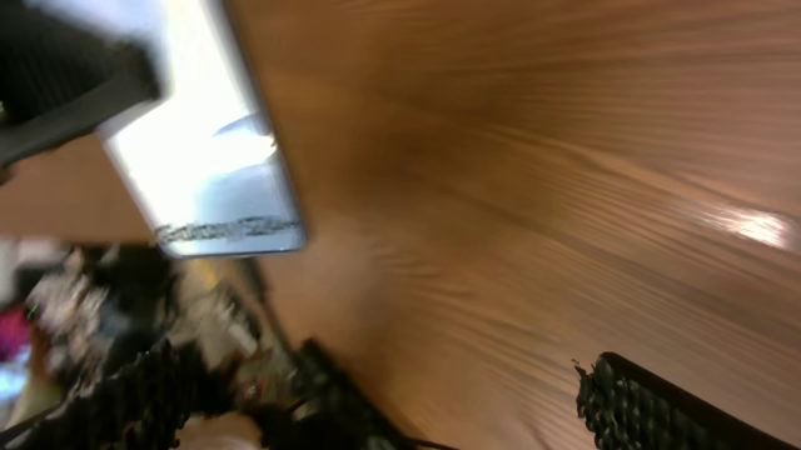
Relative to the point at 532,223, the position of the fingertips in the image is lower.
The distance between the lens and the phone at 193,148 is 0.15 m.
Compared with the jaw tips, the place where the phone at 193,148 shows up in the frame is higher.
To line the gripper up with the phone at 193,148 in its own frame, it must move 0.03 m up.
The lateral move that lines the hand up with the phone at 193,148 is 0.08 m left.
